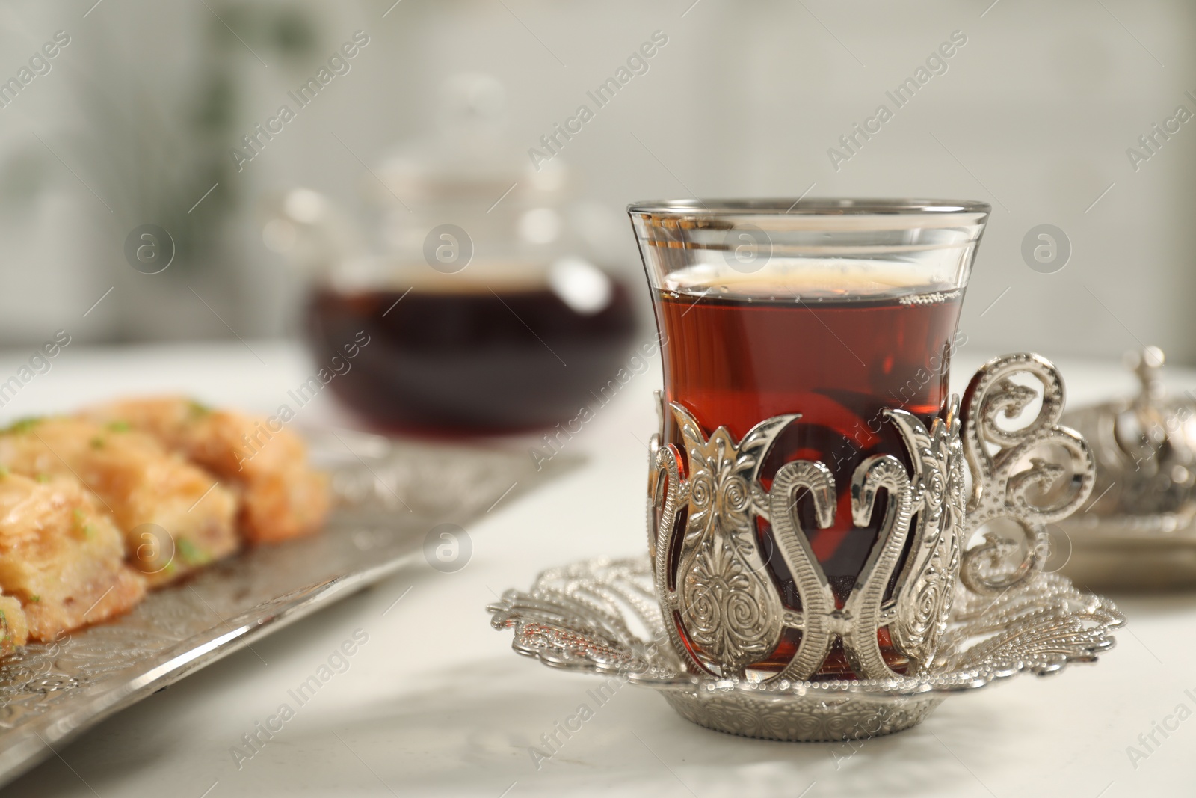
the silver filigree saucer distance from lens (mm): 316
the turkish tea glass at <797, 418> z-depth (mm): 325
the glass rim observed depth (mm): 321
the blurred glass teapot distance from lens (mm): 600
pixel <465, 375> or pixel <773, 270> farther away: pixel <465, 375>
